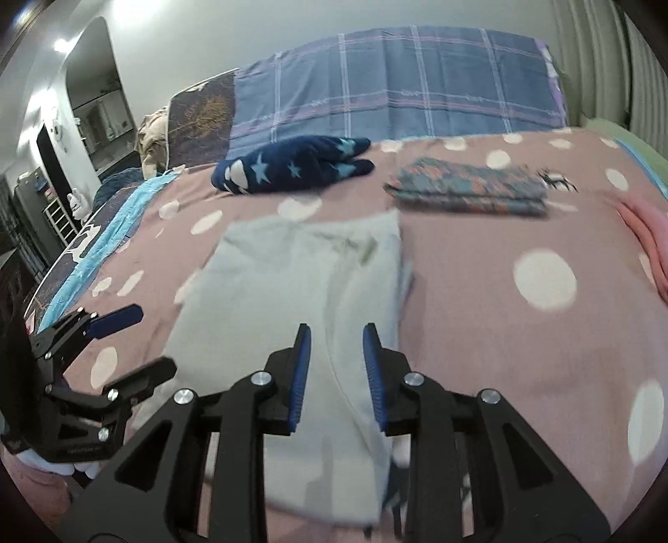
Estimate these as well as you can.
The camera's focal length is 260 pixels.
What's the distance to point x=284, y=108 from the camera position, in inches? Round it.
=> 36 inches
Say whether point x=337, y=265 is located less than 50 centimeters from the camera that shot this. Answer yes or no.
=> Yes
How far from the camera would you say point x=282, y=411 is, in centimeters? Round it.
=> 6 centimeters
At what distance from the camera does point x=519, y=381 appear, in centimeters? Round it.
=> 13 centimeters
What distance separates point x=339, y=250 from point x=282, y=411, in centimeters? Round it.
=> 23 centimeters
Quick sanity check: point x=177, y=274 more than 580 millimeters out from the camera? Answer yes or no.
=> No
